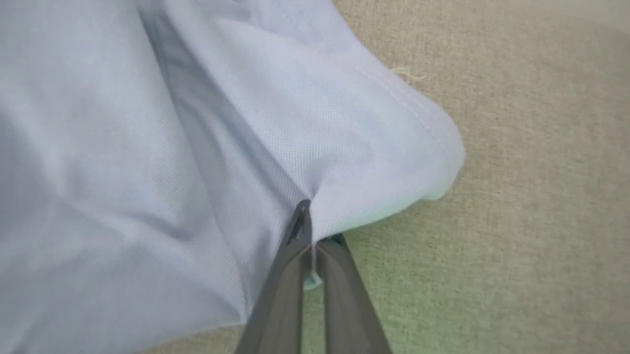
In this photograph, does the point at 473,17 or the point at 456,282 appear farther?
the point at 473,17

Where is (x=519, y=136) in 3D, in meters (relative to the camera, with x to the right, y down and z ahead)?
(0.112, -0.022, 0.128)

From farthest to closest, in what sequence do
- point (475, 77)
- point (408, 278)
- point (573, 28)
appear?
point (573, 28)
point (475, 77)
point (408, 278)

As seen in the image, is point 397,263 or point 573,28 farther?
point 573,28

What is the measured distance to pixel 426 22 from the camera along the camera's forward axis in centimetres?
14.4

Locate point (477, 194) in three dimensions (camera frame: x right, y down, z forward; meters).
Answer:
(0.080, 0.009, 0.117)

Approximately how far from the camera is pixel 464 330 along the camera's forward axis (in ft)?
0.339

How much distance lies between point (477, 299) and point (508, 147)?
3.11 inches

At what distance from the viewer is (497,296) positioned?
0.108 metres

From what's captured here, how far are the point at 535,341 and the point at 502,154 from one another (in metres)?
0.090

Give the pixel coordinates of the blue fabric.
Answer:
(197, 147)

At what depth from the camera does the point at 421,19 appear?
144 mm

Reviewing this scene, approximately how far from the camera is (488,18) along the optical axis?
151mm

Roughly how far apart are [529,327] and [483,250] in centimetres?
4.2

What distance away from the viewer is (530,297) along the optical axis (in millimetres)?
110

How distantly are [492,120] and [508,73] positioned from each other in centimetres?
3.7

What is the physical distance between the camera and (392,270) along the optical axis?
10.5 cm

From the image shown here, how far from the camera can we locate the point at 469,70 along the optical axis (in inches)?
5.34
